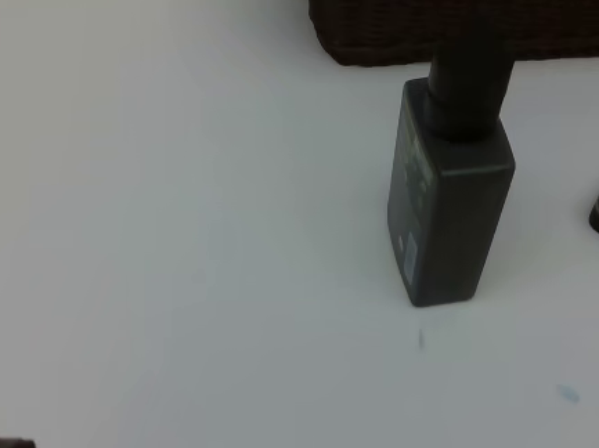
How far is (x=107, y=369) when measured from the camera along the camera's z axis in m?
0.390

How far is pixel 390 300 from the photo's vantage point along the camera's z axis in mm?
416

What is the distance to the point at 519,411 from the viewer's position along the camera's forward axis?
38.0 centimetres

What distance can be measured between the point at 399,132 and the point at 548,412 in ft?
0.477

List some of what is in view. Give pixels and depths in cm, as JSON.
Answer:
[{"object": "pump bottle", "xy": [450, 203], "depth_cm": 34.9}]

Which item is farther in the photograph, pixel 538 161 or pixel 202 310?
pixel 538 161

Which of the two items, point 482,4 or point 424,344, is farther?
point 482,4

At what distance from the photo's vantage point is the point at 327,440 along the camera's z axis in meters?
0.370

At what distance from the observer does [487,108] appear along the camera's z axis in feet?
1.089

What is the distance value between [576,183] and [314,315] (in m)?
0.170

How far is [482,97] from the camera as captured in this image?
0.327 m

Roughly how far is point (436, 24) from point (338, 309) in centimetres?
18.3

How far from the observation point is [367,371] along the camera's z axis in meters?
0.392

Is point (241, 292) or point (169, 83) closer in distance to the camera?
point (241, 292)

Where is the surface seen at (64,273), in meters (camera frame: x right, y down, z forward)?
(-0.118, 0.025, 0.424)

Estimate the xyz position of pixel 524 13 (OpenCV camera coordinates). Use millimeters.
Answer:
(129, -120, 487)

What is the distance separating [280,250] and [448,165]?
0.409 feet

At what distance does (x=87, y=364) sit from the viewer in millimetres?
392
